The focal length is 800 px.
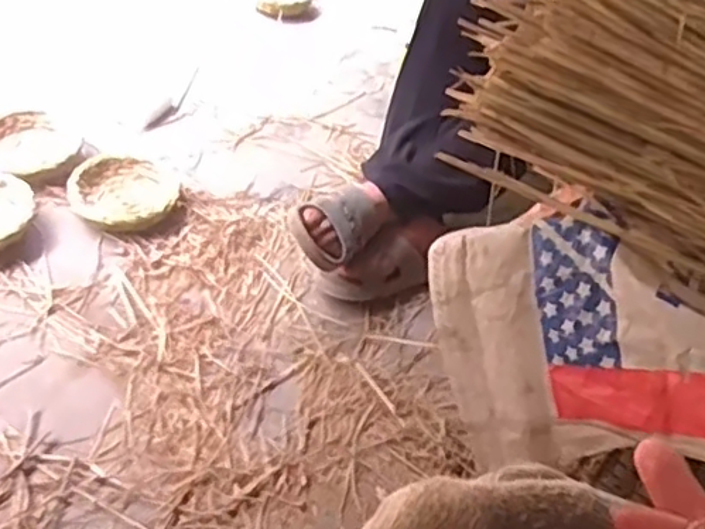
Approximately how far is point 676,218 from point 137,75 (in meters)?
1.333

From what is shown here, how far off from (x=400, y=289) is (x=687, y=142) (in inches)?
26.70

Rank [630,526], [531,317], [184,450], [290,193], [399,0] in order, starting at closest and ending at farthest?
[630,526] < [531,317] < [184,450] < [290,193] < [399,0]

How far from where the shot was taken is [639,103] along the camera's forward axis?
2.283ft

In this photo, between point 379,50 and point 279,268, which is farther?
point 379,50

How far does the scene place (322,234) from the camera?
1181 mm

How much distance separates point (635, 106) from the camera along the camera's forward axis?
0.697 meters

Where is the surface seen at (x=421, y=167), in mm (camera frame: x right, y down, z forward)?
(113, -158, 1315)

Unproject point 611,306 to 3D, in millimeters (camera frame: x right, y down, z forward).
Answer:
(204, 33, 645)

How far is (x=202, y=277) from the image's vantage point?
1298 mm

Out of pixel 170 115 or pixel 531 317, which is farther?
pixel 170 115

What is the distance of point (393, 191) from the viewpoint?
4.177ft

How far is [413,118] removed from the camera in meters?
1.368

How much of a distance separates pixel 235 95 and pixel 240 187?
1.080ft

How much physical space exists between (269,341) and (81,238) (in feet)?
1.222

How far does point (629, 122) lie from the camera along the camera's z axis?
2.301 ft

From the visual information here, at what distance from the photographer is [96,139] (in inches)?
58.29

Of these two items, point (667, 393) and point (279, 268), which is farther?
point (279, 268)

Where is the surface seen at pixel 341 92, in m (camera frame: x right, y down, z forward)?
(-0.026, -0.388, 1.810)

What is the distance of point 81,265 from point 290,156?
1.623 ft

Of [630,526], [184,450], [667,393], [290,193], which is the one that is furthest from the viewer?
[290,193]

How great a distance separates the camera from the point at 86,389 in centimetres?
111.0

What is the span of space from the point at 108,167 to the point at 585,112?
95.0 centimetres
